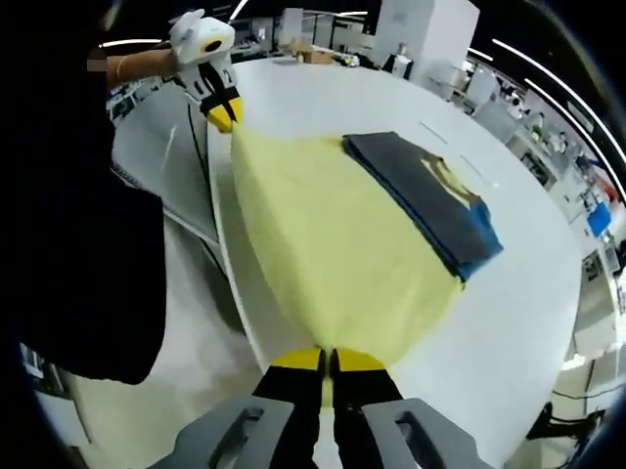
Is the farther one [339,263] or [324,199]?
[324,199]

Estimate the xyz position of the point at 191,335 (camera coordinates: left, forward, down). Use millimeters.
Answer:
(143, 177, 91)

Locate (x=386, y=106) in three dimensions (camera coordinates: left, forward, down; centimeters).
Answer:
(-20.0, 52.0, -46.2)

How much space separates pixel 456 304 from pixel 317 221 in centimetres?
20.2

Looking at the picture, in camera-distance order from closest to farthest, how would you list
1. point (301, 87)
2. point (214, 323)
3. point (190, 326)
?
point (190, 326) → point (214, 323) → point (301, 87)

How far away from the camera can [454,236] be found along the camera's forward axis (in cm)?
25.8

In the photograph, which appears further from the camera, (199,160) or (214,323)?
(199,160)

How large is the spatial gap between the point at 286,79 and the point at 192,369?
3.064 feet

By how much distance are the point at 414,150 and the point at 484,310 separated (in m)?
0.33

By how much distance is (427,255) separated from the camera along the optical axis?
24.3 centimetres

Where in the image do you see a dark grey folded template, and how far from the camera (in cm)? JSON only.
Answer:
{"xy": [422, 194], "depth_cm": 29.6}

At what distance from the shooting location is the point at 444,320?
0.20 meters

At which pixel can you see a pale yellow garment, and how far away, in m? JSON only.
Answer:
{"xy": [333, 248], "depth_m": 0.235}

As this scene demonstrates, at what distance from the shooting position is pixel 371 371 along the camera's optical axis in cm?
7.9

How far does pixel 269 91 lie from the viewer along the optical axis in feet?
1.69

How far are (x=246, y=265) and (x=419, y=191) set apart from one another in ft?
0.90

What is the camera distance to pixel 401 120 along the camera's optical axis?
465 mm

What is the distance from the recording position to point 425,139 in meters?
0.42

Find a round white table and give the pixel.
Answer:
(518, 283)

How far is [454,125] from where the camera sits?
1.822 ft
